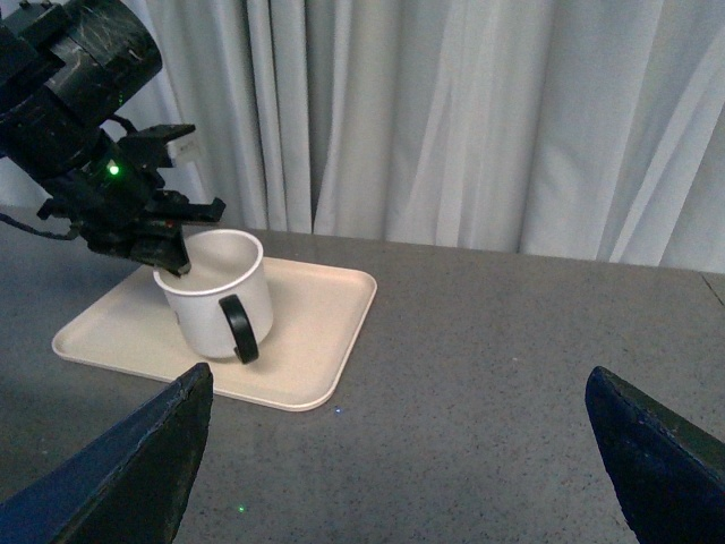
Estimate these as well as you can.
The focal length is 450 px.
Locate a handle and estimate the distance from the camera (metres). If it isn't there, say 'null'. (x=240, y=329), 0.38 meters
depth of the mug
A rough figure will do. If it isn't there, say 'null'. 0.38 meters
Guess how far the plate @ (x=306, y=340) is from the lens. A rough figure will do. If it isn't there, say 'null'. 0.48 meters
